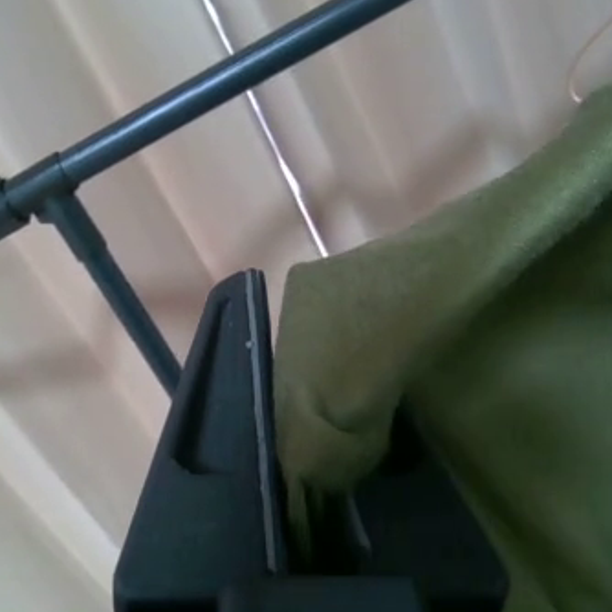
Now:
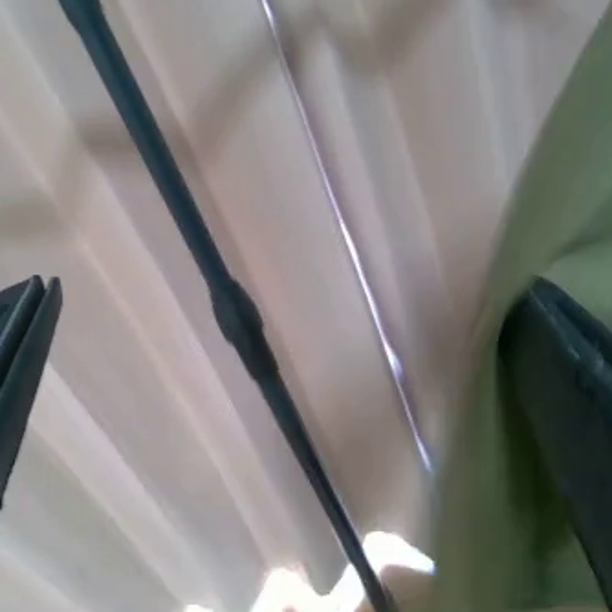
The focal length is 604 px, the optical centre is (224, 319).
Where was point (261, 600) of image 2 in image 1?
out of view
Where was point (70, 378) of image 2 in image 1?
[105, 512]
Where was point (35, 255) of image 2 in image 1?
[72, 399]
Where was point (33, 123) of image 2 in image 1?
[69, 284]
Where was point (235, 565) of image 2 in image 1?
out of view
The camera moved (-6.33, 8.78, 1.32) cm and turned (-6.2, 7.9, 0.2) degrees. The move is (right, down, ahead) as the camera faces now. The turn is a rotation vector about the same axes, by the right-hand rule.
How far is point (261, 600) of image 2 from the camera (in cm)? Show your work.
Match in image 1: out of view, so can't triangulate
Estimated depth ≈ 114.4 cm
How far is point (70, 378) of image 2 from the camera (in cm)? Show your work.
Match in image 1: (105, 512)
Lens distortion: small
Without the rotation = (105, 512) rotated by (6.2, -7.9, -0.2) degrees = (21, 448)
Disparity in y = 448 - 378 = 70 px
Pixels from centre = 448 - 319 = 129 px
Depth = (focal length * move down - pixels from centre * move ahead) / disparity = (604 * 8.78 - 129 * 1.32) / 70 = (5303.12 - 170.28) / 70 = 5132.84 / 70 = 73.3 cm
